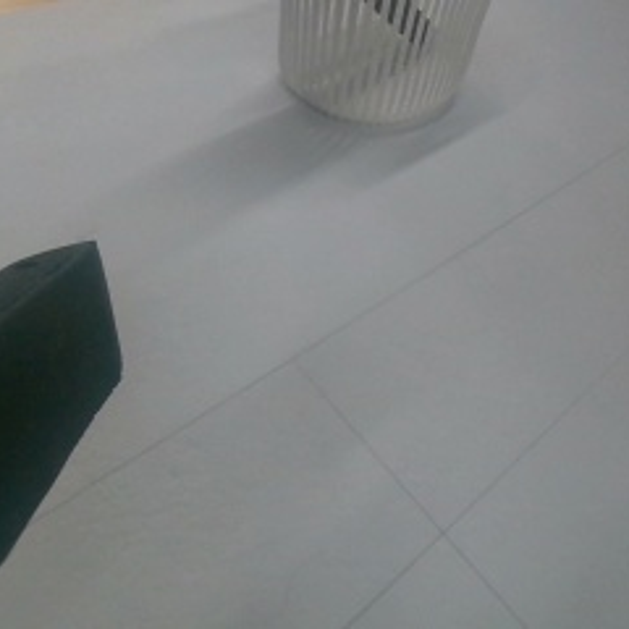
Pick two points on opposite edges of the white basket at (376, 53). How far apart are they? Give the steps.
Actual size ~ 11.0 cm
Opposite edges: (281, 61), (467, 61)
Size in the image = 467 - 281 = 186 px
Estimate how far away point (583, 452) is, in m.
0.24
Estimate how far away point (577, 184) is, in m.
0.35
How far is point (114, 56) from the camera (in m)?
0.34
